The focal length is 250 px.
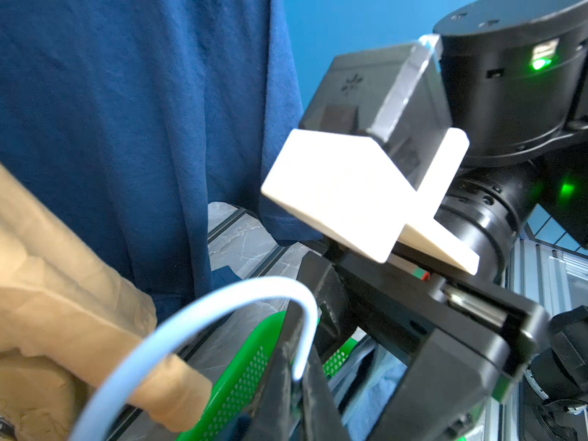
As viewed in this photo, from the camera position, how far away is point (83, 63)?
185mm

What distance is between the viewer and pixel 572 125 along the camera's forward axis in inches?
4.31

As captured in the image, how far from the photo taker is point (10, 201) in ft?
0.32

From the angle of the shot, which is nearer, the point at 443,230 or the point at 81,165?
the point at 443,230

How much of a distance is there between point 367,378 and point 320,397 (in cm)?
10.2

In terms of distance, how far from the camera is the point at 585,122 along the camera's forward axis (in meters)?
0.11

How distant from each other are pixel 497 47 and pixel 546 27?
13 millimetres

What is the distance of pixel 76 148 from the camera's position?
243mm

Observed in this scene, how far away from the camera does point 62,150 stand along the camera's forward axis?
0.25m

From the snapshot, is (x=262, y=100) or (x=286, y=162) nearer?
(x=286, y=162)

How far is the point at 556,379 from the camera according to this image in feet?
1.07

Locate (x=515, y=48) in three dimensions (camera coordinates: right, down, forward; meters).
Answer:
(0.082, -0.059, 0.088)

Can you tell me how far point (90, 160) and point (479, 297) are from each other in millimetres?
328

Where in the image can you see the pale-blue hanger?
(200, 316)

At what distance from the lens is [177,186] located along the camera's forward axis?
0.26 metres

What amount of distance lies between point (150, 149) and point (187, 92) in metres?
0.07

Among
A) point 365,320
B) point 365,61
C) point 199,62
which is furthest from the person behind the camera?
point 199,62

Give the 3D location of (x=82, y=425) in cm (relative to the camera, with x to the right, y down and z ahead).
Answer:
(-3.4, 3.1, 4.1)
